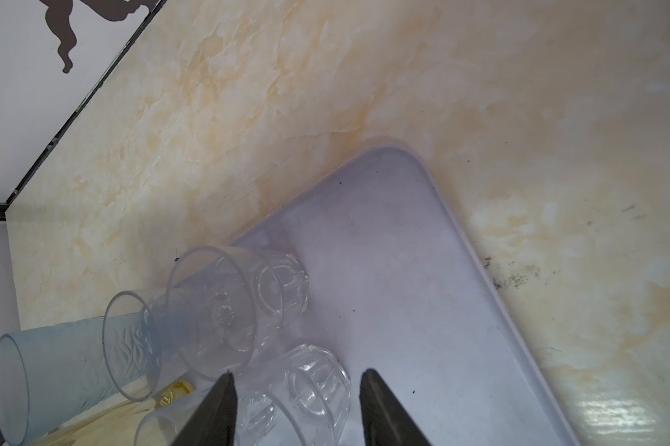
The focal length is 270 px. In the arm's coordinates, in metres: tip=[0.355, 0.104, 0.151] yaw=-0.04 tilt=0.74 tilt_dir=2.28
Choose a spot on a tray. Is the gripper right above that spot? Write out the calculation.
Tray: pixel (407, 310)
Where the gripper would land: (386, 308)
Error right in the image ≈ 0.015 m
Error up in the image ≈ 0.000 m
Image right, in the arm's axes = (cos(yaw), sin(yaw)) = (cos(-0.04), sin(-0.04)) = (0.999, -0.040)
Image up, in the arm's axes = (-sin(yaw), cos(yaw)) = (0.040, 0.999)
Move = error right × image right + error up × image up = 0.015 × (0.999, -0.040) + 0.000 × (0.040, 0.999) = (0.015, -0.001) m
Target = tip + move = (0.355, 0.104) + (0.015, -0.001) = (0.370, 0.103) m
Distance to move = √(0.015² + (-0.001)²) = 0.015 m
Lined up (within 0.02 m)? 0.015 < 0.02, so yes
